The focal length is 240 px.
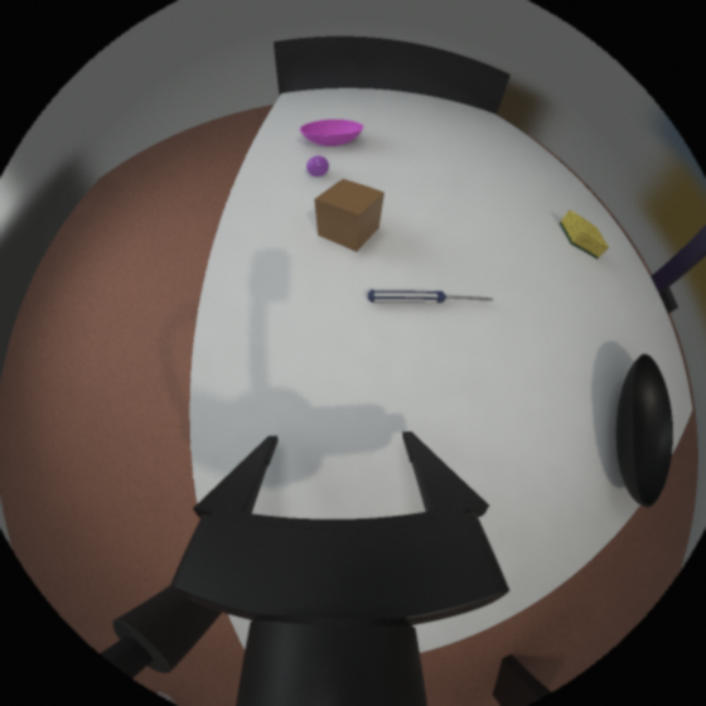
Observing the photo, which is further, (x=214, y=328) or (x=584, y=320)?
(x=584, y=320)

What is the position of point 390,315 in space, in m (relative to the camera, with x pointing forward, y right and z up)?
(0.200, 0.031, 0.031)

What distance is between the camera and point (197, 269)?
985 mm

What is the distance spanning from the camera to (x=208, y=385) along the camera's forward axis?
17.4cm

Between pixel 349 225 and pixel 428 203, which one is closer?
pixel 349 225

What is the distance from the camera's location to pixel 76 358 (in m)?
0.788

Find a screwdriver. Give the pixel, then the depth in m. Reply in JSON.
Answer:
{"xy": [414, 295], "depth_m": 0.195}

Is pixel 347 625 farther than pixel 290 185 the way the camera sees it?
No

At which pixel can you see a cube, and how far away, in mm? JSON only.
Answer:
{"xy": [348, 213], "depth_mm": 184}

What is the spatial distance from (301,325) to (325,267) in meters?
0.063

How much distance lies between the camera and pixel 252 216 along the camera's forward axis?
9.62 inches

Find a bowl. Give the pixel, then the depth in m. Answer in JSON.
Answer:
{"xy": [332, 129], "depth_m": 0.331}

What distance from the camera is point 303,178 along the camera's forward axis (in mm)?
276

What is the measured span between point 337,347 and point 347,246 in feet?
0.346

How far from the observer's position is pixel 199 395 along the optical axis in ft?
0.560

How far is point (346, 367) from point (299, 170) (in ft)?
1.002

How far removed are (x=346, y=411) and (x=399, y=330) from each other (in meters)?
0.077

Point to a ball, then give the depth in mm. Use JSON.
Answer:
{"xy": [318, 165], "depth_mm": 251}

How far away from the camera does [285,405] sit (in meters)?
0.172

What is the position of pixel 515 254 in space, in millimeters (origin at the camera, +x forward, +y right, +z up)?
(240, 201, 123)

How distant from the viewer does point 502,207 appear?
27.8 cm

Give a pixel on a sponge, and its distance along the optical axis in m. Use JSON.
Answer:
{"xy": [583, 235], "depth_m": 0.239}
